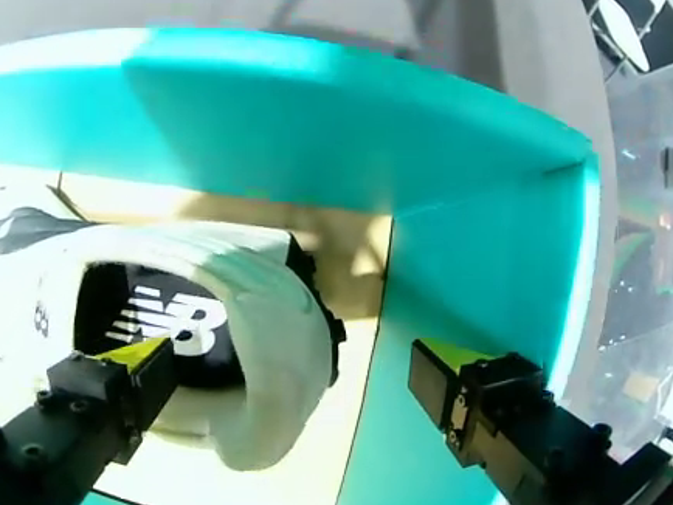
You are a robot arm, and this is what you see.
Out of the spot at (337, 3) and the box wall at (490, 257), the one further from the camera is the spot at (337, 3).
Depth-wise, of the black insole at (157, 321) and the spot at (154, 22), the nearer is the black insole at (157, 321).
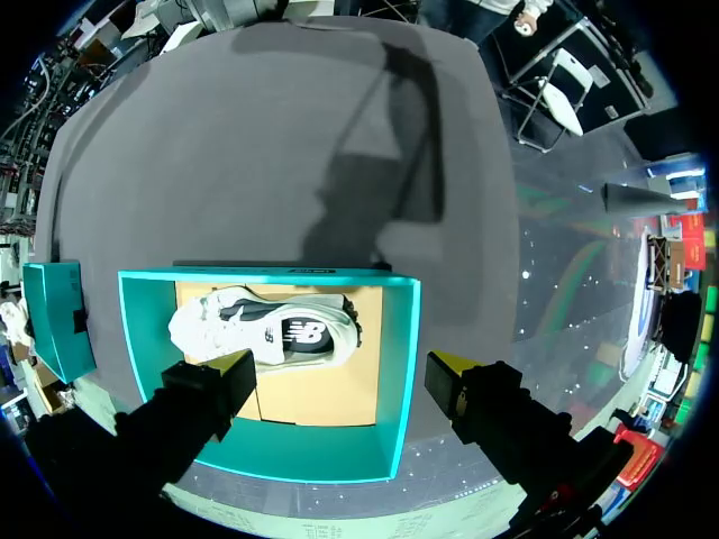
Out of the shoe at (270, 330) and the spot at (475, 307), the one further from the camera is the spot at (475, 307).
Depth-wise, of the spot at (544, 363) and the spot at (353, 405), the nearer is the spot at (353, 405).
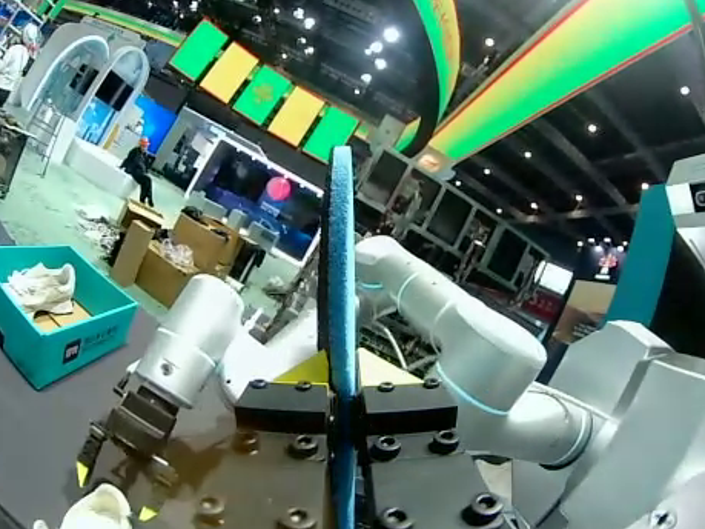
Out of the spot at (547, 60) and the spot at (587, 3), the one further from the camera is the spot at (547, 60).
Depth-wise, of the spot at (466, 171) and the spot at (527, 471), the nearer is the spot at (527, 471).
